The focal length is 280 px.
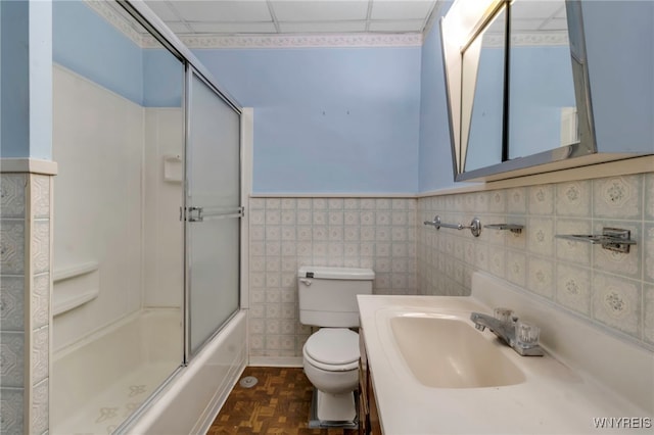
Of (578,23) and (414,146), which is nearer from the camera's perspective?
(578,23)

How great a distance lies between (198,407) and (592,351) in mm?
1480

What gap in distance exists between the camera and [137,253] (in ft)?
6.27

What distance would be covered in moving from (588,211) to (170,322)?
7.18 feet

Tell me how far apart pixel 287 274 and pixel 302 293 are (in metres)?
0.22

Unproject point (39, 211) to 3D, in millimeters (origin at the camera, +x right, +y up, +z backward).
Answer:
(-690, 13, -677)

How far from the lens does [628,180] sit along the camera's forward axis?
0.54 metres

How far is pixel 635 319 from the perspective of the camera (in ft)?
1.74

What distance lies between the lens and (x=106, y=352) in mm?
1623

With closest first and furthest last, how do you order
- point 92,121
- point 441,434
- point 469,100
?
point 441,434 → point 469,100 → point 92,121

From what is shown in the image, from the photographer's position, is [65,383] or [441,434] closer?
[441,434]

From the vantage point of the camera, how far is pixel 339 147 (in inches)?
77.3

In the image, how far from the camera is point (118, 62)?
177 centimetres

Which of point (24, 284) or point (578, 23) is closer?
point (578, 23)

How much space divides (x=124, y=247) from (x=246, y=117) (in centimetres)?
117

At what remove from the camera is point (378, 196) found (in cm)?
193

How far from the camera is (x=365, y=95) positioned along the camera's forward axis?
195cm

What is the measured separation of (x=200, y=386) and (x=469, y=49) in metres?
1.85

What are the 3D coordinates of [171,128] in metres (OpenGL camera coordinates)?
(-1.07, 0.61, -1.93)

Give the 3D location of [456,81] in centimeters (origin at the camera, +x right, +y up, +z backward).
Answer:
(52, 55, -114)

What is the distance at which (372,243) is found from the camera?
194 cm

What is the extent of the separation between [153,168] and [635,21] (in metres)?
2.26

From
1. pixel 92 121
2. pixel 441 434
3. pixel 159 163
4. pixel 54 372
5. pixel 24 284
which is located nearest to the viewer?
pixel 441 434
